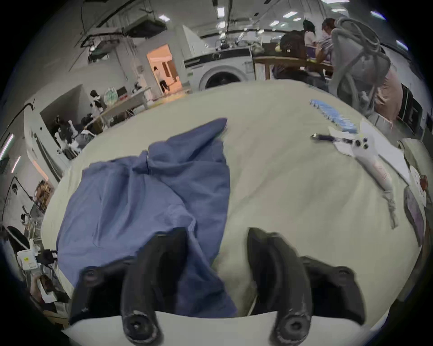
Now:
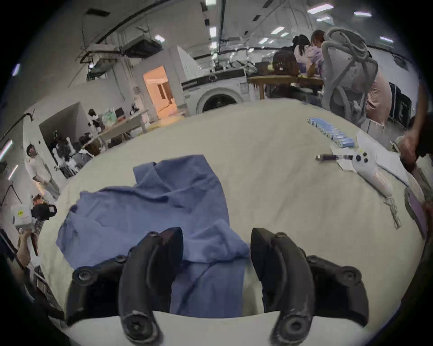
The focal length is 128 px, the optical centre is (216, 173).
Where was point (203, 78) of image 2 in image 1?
[206, 56]
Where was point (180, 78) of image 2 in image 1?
[185, 57]
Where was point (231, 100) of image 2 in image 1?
[235, 78]
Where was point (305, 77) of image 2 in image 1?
[313, 62]
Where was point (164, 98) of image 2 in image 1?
[169, 76]
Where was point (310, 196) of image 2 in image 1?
[301, 174]
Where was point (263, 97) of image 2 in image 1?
[268, 77]
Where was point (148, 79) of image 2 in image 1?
[152, 58]
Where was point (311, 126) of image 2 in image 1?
[312, 107]
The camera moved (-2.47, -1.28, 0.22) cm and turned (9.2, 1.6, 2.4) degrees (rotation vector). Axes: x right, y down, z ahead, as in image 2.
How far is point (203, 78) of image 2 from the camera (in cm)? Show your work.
Same point in image 1: (206, 56)
Lens distortion: too large to triangulate
Estimated depth ≈ 89.8 cm
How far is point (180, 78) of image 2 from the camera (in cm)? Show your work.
Same point in image 1: (185, 57)
Lens distortion: too large to triangulate
Estimated depth ≈ 444.6 cm
